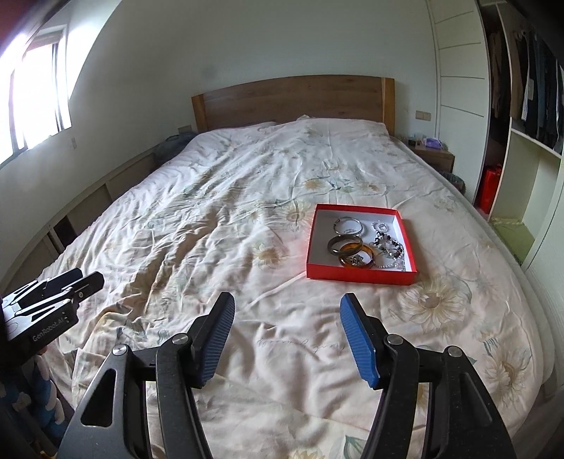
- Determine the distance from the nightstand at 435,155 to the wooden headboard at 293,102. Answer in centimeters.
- around 131.3cm
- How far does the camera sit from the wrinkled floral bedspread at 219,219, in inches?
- around 23.7in
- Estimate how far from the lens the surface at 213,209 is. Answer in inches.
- around 24.4in
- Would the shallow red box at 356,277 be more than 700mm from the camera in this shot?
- no
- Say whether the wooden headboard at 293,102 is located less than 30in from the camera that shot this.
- no
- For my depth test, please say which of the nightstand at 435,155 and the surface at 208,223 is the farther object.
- the nightstand at 435,155
